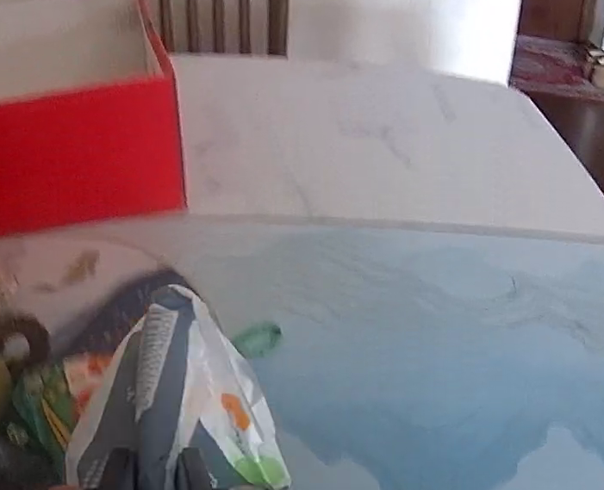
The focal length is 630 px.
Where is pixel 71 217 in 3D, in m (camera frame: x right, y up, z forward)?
(-0.159, 0.021, 0.426)

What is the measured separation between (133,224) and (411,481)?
10.19 inches

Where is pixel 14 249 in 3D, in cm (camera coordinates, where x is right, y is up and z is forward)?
(-19.7, -0.1, 41.0)

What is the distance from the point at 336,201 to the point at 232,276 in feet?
0.364

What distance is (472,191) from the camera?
0.498 m

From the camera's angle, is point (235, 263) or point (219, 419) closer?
point (219, 419)

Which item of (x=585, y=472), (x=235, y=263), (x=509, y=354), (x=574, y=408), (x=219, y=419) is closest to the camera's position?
(x=219, y=419)

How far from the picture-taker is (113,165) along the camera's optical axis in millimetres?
408

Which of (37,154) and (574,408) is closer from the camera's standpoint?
(574,408)

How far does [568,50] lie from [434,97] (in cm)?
271.7

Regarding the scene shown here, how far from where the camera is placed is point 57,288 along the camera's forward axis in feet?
1.254

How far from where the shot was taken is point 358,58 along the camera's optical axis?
139.4cm

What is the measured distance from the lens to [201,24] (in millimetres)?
1258

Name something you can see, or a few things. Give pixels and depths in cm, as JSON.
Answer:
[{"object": "round blue-and-white table", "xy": [429, 379], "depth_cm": 34.8}, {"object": "grey-blue panel", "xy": [171, 387], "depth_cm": 12.8}]

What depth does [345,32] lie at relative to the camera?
1.352m

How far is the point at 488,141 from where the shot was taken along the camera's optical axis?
565mm

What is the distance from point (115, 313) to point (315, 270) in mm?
129

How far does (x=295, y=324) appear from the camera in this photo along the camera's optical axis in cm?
37.3
